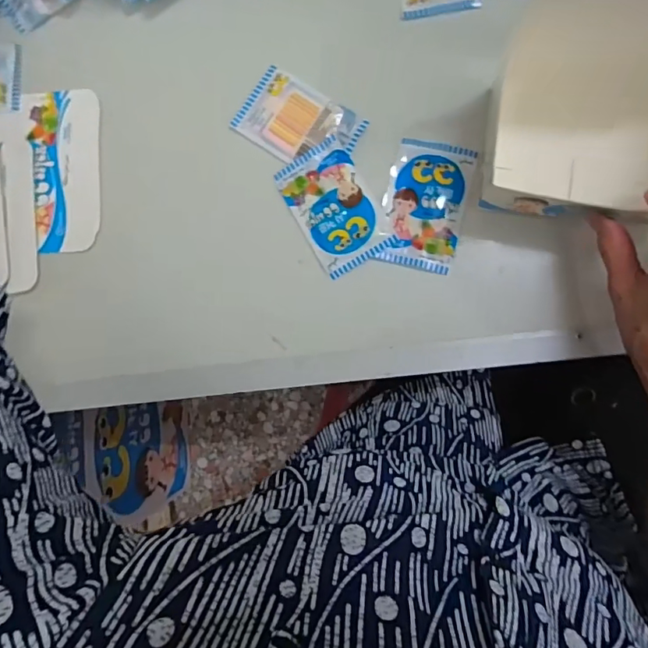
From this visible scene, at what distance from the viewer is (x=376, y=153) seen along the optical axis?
410mm

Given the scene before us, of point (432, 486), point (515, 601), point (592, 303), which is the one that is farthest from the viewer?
point (592, 303)

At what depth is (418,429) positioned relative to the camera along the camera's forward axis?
446mm

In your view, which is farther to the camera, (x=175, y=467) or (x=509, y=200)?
(x=175, y=467)

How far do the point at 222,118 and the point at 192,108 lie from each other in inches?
1.13

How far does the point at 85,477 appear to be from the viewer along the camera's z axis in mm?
733

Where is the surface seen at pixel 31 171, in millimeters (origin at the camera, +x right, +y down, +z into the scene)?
(-263, -137, 452)

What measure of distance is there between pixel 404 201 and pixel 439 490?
0.740 ft

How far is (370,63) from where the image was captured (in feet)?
1.37

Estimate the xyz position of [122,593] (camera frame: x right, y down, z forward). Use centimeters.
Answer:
(-8.1, 10.9, 20.4)

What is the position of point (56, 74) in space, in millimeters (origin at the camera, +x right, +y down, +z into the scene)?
(-245, -229, 457)

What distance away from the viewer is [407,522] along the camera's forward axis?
0.975ft

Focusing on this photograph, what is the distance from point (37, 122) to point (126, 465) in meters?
0.58

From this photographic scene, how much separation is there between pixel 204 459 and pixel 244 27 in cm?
87.9

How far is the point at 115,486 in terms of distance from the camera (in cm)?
80.3

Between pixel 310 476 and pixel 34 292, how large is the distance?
298mm

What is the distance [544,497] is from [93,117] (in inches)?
20.43

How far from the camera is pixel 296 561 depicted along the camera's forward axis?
258 millimetres

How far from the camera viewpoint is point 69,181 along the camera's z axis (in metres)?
0.45

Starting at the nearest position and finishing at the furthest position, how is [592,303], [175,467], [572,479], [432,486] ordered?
[432,486]
[592,303]
[572,479]
[175,467]

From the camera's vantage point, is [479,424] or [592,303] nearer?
[592,303]

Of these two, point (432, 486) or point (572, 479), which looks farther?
point (572, 479)

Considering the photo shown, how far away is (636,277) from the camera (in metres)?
0.32
